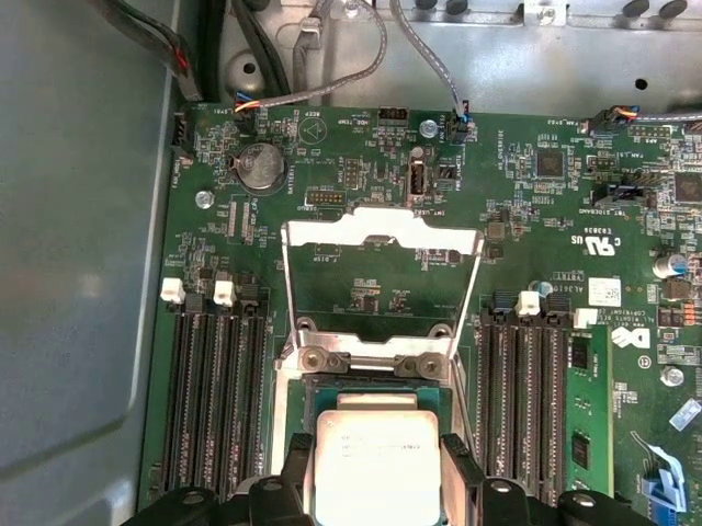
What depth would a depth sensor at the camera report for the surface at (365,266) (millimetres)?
181 millimeters
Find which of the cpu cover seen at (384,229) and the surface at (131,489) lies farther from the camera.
The surface at (131,489)
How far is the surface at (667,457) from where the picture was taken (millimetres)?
154 millimeters
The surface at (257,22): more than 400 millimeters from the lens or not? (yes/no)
No
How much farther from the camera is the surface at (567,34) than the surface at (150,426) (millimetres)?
30 millimeters
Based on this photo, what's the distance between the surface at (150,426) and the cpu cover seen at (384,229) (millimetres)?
127 millimeters
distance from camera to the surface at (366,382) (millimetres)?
159 millimeters
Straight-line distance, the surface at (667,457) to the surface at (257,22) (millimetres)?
254 millimeters
